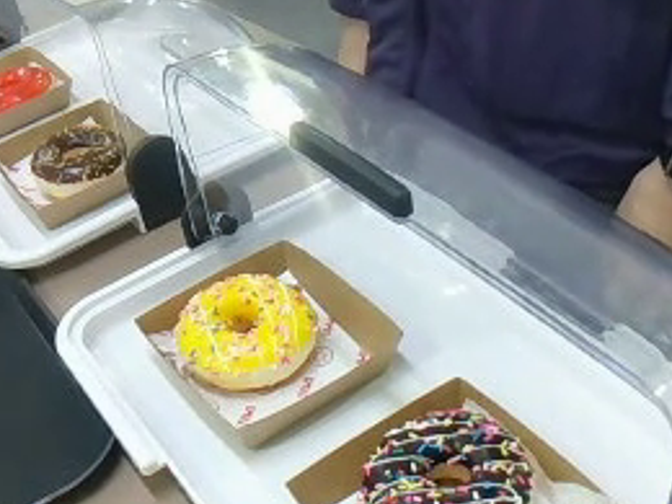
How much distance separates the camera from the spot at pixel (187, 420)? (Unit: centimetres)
The camera is 56.6 cm from the spot at pixel (187, 420).
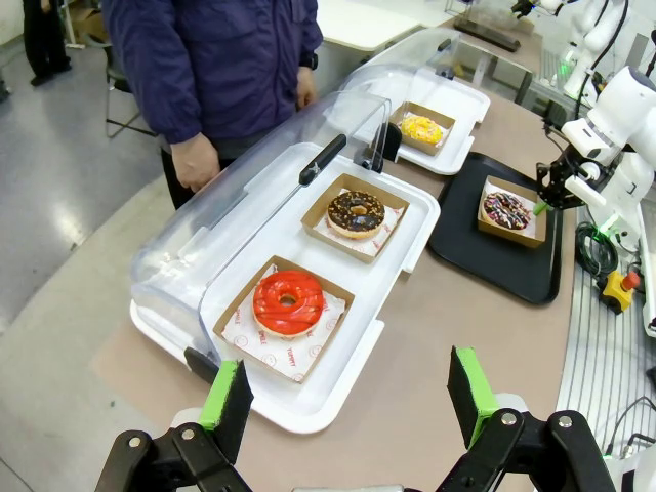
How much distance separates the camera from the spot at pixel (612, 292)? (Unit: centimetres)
The camera is 70.0 cm from the spot at pixel (612, 292).
